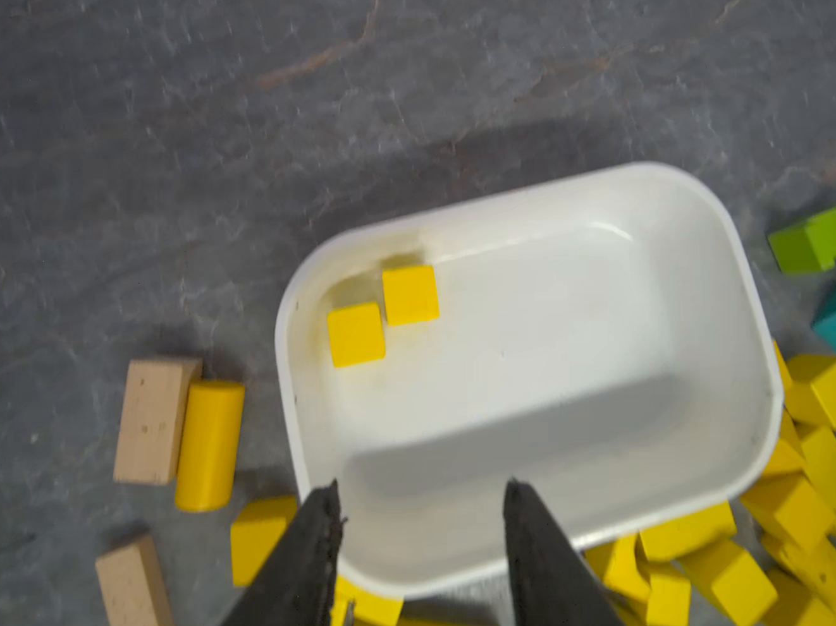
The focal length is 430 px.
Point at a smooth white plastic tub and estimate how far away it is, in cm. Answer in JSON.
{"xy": [590, 376], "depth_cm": 27.6}
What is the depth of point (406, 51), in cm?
29.5
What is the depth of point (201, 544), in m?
0.254
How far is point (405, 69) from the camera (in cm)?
29.4
